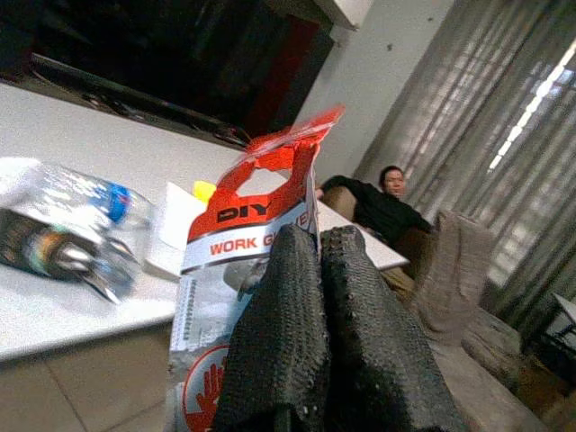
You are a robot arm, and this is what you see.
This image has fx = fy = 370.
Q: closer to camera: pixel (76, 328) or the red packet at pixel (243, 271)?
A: red packet at pixel (243, 271)
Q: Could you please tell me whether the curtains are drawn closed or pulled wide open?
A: The curtains are mostly drawn closed, with a bright gap letting in light.
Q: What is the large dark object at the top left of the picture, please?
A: It looks like a television screen.
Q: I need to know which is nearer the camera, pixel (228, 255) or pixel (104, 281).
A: pixel (228, 255)
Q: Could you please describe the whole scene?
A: A tilted indoor view shows a red and white DIY work glove package up close, with dark, textured shapes in front of it. Plastic bottles lie on a white table to the left, with a large dark screen behind them. A person in dark clothing sits on a sofa in the background, near tall curtains.
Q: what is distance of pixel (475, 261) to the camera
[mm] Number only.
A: 1274
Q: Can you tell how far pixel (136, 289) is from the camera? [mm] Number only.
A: 346
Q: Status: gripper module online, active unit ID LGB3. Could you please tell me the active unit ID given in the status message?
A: LGB3
